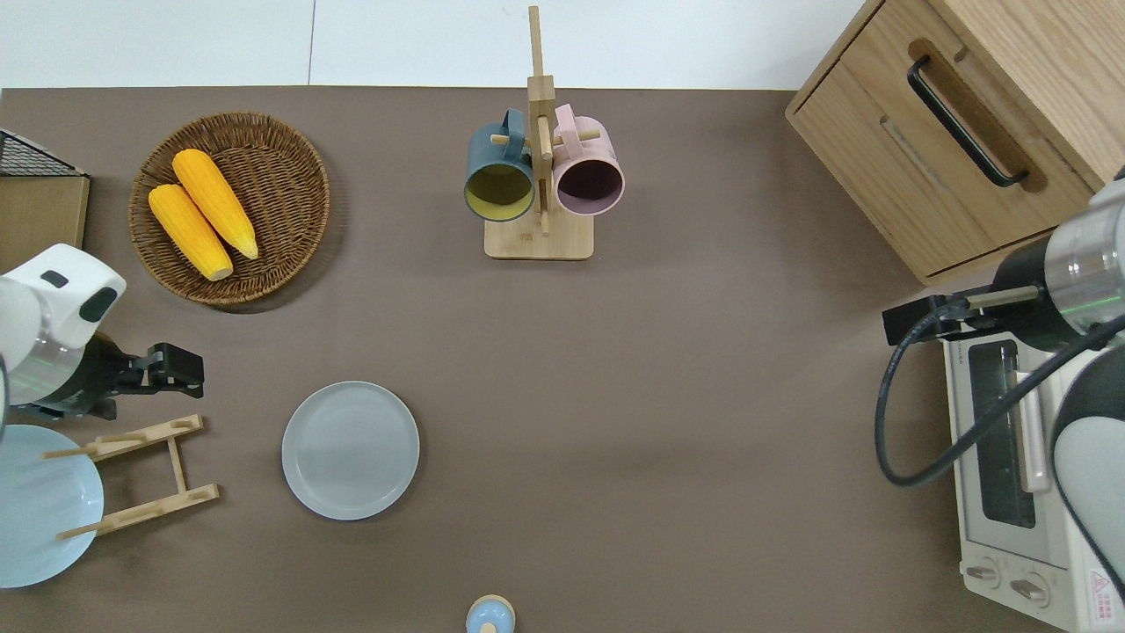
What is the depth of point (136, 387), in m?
0.572
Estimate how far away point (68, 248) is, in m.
0.497
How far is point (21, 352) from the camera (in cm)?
43.7
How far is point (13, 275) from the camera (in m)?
0.474
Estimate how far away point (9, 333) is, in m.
0.427
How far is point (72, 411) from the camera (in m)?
0.578
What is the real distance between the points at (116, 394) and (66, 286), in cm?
13.0
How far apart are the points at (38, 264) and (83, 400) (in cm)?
11.8
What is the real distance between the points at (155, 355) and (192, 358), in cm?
4.3
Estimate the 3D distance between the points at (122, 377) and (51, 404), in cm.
5.8
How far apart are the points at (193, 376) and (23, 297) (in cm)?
17.0
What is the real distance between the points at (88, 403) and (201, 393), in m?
0.126
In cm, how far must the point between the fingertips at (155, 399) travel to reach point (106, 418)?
4.6
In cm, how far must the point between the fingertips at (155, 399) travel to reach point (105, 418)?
4.7
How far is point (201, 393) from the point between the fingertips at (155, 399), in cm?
4.9
